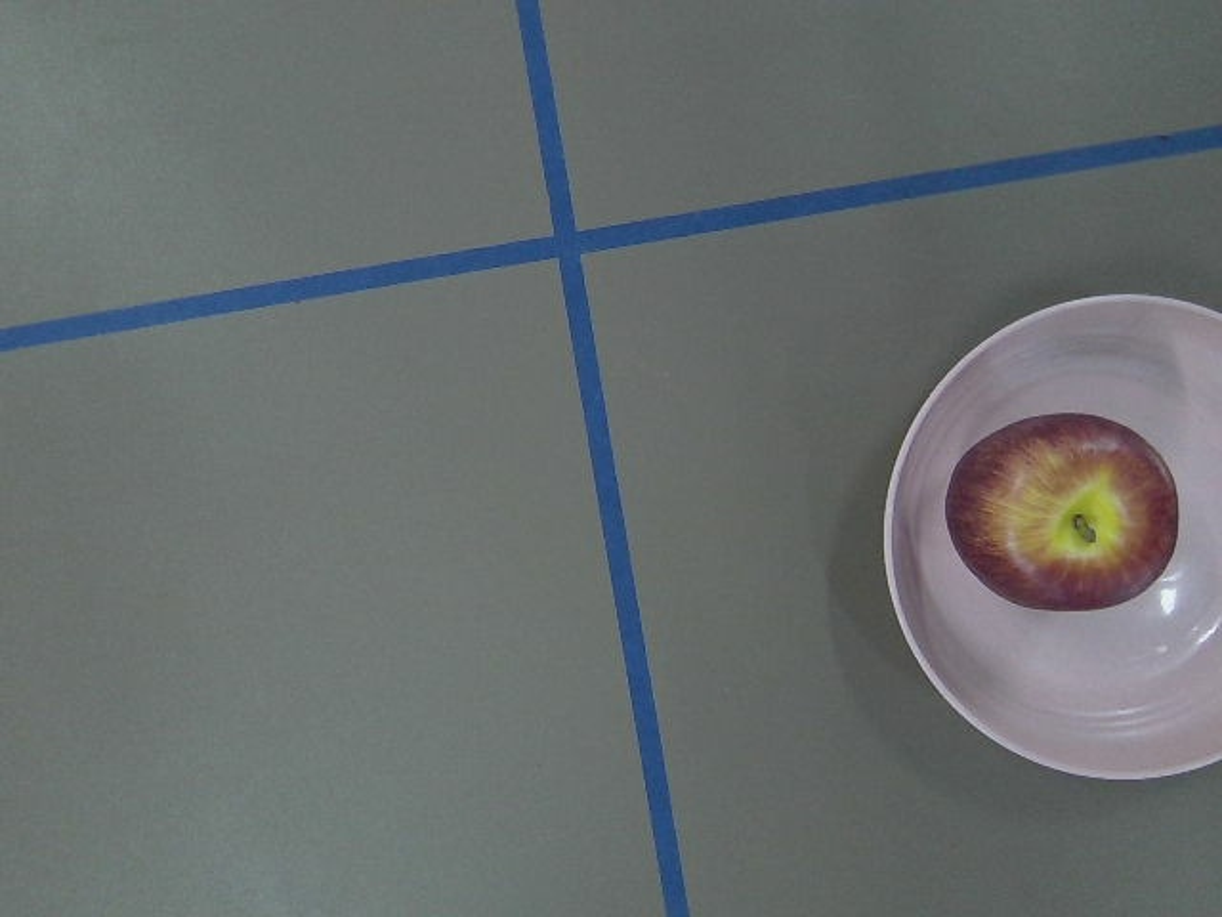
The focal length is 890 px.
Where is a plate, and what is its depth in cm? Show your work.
Location: (1110, 692)
Edge pixels: (1053, 308), (1053, 767)
Size in pixels = 767 - 308 = 459 px
Actual size ~ 19.1 cm
Distance = focal length * actual size / size in pixels = 890 * 19.1 / 459 = 37.0 cm
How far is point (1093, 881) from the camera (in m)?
0.394
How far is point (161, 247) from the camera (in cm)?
40.3
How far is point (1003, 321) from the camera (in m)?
0.393
